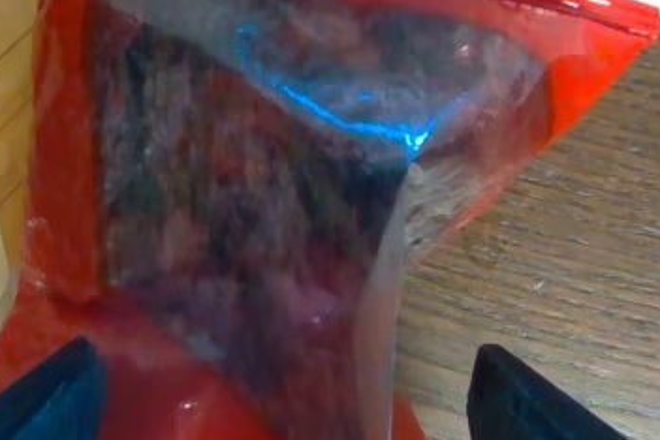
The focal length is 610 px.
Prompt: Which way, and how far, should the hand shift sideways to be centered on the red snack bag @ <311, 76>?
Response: right 0.5 cm

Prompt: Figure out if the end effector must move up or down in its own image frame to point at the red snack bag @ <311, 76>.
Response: up

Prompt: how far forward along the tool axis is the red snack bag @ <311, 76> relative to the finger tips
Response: 2.1 cm

